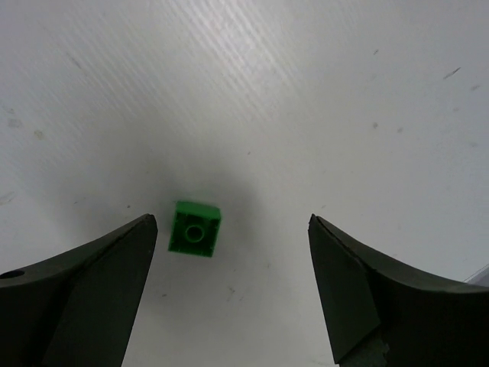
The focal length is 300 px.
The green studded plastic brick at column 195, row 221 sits 7 cm from the gripper's fingertips.
